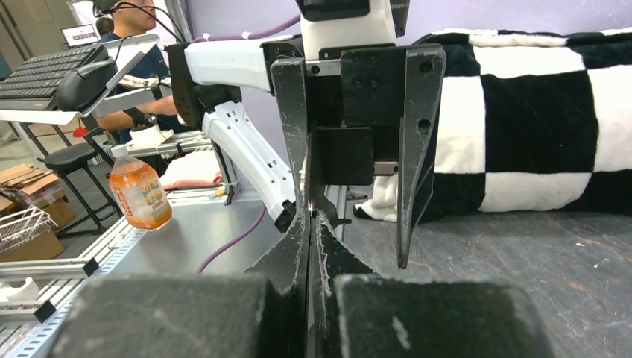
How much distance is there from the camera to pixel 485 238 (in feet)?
1.815

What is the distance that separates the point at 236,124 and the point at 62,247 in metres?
2.451

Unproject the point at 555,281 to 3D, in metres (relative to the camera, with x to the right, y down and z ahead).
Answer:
(0.344, 0.144, 0.455)

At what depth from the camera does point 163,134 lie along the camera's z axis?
132.9cm

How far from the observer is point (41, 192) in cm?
237.2

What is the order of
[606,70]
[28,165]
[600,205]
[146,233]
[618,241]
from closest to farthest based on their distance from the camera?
1. [606,70]
2. [618,241]
3. [600,205]
4. [146,233]
5. [28,165]

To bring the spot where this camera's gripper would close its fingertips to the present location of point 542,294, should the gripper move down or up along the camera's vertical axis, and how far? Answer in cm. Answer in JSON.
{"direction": "down", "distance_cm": 14.1}

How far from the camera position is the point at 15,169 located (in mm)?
2536

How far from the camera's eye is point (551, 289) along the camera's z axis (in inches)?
17.51

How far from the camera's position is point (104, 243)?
735mm

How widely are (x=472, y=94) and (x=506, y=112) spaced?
57 mm

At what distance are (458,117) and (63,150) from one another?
8.746 ft

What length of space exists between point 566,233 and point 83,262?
2.916 ft

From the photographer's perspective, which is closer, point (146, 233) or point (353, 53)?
point (353, 53)

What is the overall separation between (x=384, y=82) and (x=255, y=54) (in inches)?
7.93

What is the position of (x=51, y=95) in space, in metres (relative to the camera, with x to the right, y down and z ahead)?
(-0.394, -0.127, 0.479)

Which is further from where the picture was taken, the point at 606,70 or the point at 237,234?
the point at 237,234

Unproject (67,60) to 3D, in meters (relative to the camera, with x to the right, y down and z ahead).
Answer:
(-0.415, -0.202, 0.536)

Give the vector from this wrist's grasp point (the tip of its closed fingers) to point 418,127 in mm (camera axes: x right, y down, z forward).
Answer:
(62, -47, 37)

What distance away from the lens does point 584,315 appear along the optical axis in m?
0.404

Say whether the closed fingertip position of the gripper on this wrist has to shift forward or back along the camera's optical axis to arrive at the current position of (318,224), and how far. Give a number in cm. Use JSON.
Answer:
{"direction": "back", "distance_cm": 2.7}

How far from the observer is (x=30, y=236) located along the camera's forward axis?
2.113 metres

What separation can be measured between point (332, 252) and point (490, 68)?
0.543 metres

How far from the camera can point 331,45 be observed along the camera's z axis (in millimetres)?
202

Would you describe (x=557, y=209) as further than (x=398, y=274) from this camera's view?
Yes

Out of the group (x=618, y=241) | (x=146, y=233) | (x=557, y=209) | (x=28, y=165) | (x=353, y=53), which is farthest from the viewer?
(x=28, y=165)

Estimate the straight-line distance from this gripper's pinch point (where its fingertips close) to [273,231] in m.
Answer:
0.541
